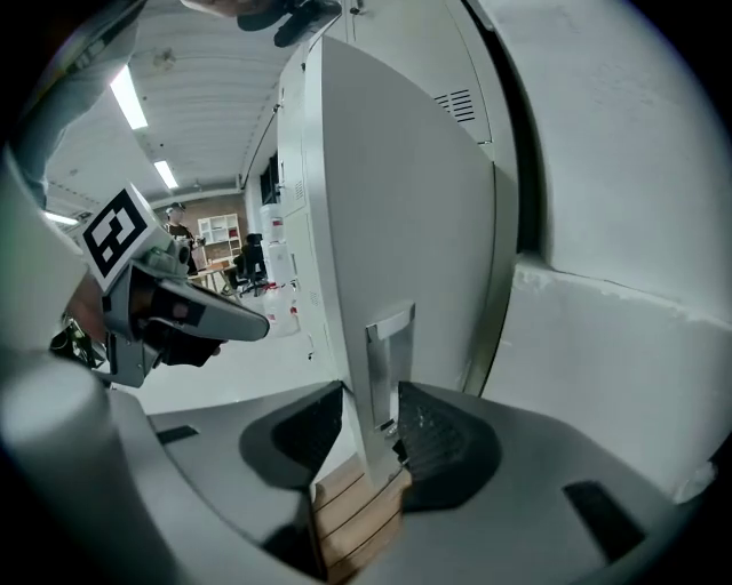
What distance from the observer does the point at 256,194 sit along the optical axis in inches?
126.17

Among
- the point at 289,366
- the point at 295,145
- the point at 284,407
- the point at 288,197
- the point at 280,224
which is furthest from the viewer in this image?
the point at 280,224

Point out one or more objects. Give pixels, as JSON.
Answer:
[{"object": "locker door", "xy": [389, 217]}]

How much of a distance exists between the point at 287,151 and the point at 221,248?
15.613 ft

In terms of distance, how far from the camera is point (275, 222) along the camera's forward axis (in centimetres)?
175.3

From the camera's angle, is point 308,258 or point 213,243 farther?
point 213,243

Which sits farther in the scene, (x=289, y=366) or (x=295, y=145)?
(x=289, y=366)

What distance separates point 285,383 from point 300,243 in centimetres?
105.8

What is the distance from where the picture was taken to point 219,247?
12.042 ft

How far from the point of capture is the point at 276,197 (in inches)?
110.71

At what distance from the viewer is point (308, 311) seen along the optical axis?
2.828ft

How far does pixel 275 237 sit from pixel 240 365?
1418 millimetres

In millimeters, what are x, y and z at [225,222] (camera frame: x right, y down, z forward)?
(-3644, -1901, 3532)

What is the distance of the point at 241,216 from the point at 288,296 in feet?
12.68

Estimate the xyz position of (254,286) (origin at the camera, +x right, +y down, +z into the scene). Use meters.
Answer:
(-2.326, -0.199, 3.201)

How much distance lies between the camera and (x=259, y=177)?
312.5 cm

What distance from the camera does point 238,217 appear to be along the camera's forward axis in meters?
3.68

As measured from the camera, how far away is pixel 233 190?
3.37 metres
